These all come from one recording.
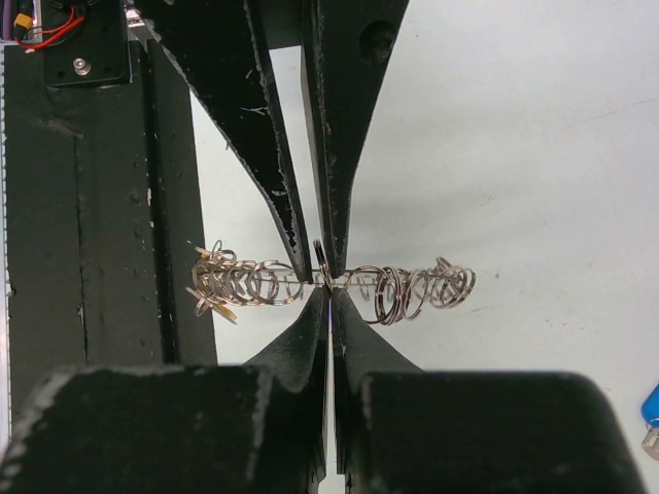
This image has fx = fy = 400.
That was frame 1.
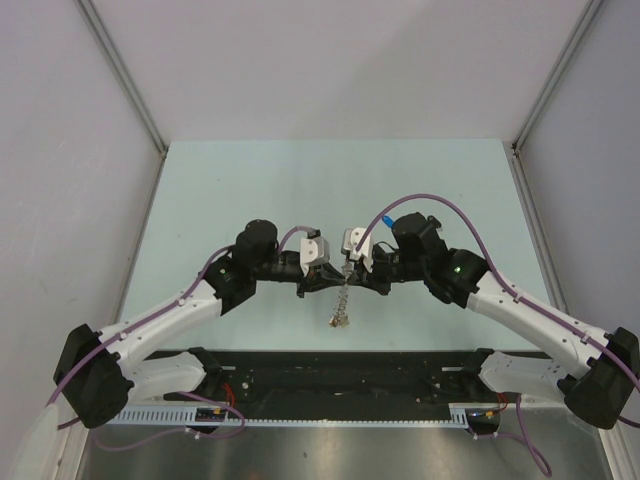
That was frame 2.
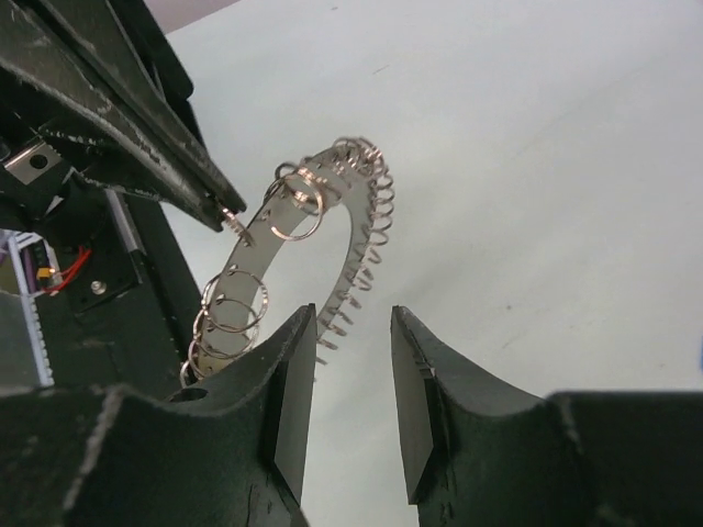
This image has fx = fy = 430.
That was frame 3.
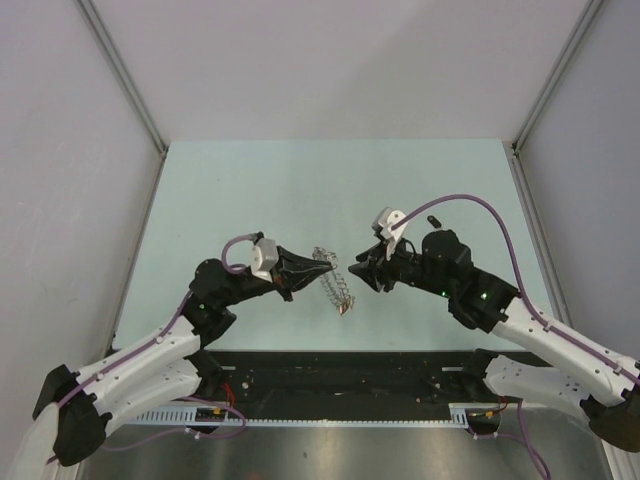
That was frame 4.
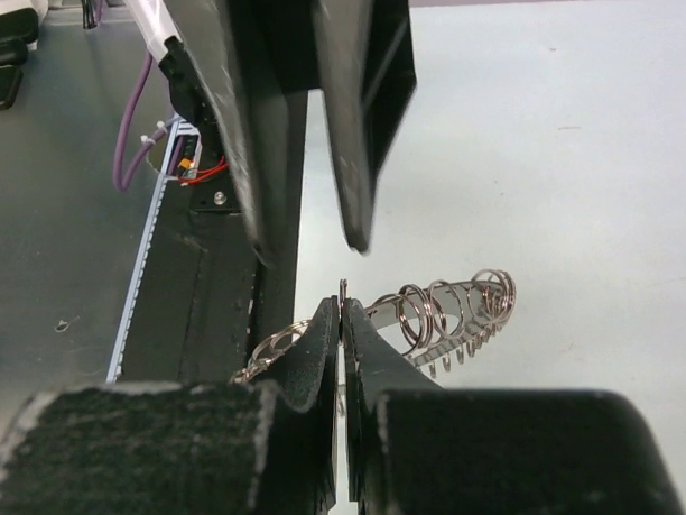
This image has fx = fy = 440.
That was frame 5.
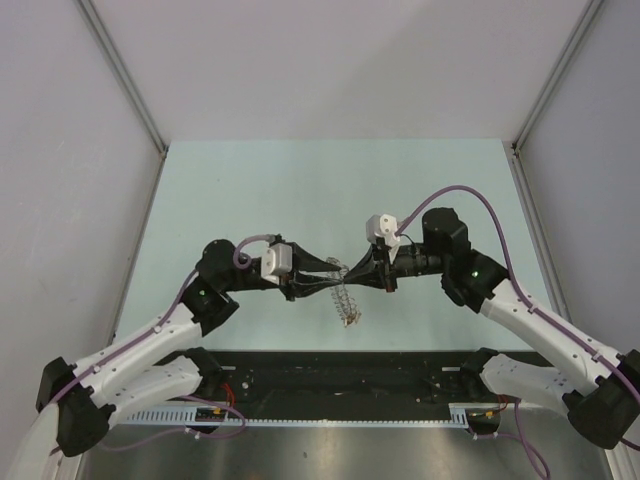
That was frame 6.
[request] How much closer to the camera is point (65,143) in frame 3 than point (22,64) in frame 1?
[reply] 19.5 cm
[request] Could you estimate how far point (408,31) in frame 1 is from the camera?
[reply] about 38.7 cm
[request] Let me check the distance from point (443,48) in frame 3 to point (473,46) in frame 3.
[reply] about 3.9 cm
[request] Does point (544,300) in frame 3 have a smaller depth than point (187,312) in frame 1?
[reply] no
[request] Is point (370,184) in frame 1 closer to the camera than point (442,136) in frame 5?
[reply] yes
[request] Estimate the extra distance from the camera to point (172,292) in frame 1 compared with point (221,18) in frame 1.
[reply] about 26.1 cm
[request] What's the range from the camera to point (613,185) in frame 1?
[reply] about 37.6 cm
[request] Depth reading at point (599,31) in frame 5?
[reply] about 58.4 cm
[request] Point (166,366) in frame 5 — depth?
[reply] about 40.6 cm
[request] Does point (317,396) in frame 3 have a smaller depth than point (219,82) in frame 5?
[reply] no
